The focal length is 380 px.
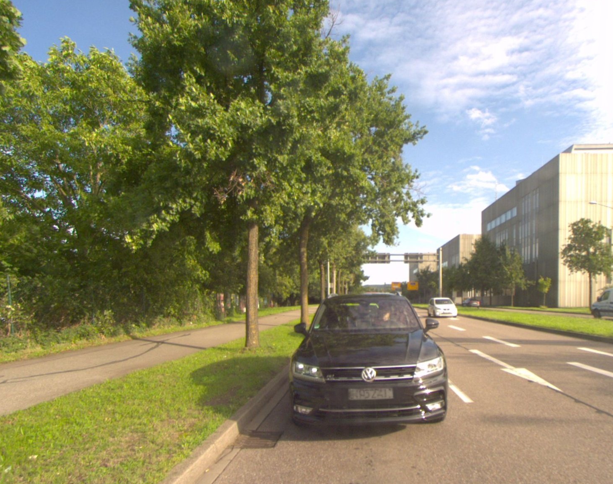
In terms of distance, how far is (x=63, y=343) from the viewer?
1090 cm

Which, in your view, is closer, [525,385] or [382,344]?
[382,344]

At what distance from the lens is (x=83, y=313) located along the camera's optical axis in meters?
11.8

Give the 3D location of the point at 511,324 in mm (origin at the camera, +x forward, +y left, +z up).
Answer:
(17942, -10484, -4120)

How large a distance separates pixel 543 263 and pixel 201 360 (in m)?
64.6

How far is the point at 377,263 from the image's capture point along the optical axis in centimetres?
4467

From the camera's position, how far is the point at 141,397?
6300mm

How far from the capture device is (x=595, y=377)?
645cm

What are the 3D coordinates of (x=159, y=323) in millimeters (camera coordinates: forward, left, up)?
(15750, 5684, -3302)

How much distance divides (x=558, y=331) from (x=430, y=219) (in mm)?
6964

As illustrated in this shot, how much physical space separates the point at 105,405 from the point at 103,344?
6909mm

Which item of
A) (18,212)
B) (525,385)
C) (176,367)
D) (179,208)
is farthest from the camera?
(18,212)

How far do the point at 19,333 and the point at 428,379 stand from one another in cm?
1020

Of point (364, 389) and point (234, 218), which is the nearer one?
point (364, 389)

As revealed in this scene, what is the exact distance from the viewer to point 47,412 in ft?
18.6

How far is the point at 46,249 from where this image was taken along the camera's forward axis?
46.9ft

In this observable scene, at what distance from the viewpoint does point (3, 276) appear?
1176 cm

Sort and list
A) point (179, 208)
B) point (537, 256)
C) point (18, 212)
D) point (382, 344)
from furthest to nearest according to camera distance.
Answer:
point (537, 256)
point (18, 212)
point (179, 208)
point (382, 344)

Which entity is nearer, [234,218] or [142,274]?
[234,218]

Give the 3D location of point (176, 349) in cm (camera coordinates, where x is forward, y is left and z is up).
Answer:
(1194, 389, -331)

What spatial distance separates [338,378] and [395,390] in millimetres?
589

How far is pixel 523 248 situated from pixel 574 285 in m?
15.6

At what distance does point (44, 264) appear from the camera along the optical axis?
1340 cm
